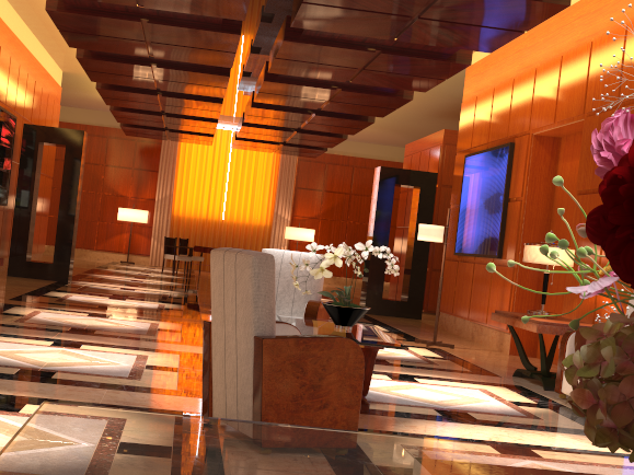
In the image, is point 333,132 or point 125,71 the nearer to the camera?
point 125,71

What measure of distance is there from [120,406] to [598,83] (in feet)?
21.0

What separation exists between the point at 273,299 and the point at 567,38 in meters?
7.40

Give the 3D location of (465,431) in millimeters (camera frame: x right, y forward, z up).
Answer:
(904, 5941, -1184)

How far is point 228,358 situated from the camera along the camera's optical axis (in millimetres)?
4813

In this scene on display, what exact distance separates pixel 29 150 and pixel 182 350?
840 centimetres

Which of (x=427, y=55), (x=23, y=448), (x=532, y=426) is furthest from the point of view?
(x=427, y=55)

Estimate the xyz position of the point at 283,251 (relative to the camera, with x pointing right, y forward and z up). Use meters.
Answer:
(-0.29, 8.12, -0.11)

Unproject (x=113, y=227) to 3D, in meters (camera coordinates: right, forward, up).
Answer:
(-5.74, 27.13, 0.29)

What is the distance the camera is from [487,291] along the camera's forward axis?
12565 millimetres

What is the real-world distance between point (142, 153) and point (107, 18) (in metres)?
16.8

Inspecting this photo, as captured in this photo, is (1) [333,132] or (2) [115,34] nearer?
(2) [115,34]

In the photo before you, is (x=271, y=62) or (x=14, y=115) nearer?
(x=271, y=62)

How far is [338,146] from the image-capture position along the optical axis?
91.9 feet

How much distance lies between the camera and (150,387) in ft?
20.3

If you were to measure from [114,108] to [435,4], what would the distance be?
11609 mm

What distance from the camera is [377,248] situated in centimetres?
669

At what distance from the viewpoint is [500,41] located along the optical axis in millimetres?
9849

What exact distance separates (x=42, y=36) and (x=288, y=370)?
13.9m

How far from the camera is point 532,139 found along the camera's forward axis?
1169 cm

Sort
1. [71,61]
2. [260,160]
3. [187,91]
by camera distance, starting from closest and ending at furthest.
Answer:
[187,91], [71,61], [260,160]

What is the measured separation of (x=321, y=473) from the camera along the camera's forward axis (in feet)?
3.80

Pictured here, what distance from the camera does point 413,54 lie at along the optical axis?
11.1 m
